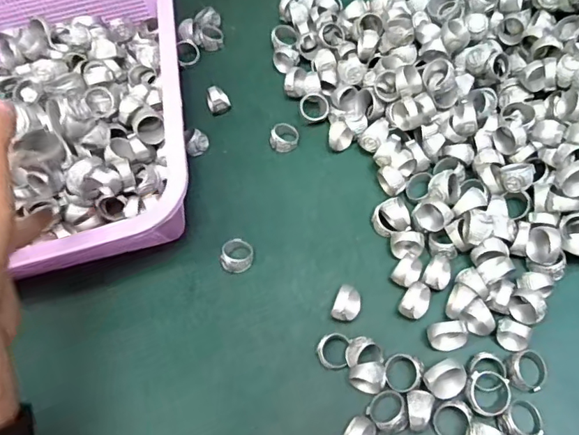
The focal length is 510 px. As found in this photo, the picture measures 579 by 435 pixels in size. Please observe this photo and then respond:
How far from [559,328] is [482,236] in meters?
0.082

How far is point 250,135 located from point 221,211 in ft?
0.260

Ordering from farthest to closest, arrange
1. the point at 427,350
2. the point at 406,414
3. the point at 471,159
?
the point at 471,159, the point at 427,350, the point at 406,414

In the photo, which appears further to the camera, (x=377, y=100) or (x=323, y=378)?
(x=377, y=100)

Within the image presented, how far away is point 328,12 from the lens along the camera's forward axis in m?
0.495

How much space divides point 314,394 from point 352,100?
0.815 feet

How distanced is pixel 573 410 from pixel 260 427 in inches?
8.13

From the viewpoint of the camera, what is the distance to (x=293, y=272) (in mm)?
398

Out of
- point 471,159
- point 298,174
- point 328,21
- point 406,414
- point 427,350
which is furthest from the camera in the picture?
point 328,21

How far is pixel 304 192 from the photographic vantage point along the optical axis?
1.410 feet

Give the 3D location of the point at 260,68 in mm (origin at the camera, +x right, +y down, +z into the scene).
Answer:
(-25, -144, 505)

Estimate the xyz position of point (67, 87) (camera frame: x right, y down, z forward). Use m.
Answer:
(-0.180, -0.107, 0.452)

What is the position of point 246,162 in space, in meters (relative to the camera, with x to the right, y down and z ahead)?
(-0.035, -0.048, 0.458)

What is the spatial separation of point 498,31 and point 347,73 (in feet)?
0.460

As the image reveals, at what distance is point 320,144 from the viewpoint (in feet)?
1.466

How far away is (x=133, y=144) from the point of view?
44.1cm

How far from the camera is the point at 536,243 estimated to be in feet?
1.157

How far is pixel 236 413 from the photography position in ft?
1.180

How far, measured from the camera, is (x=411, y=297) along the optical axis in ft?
1.144

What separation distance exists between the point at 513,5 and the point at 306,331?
1.054 ft

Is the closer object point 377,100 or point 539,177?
point 539,177

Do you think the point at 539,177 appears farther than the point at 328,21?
No

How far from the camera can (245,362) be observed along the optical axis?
374mm
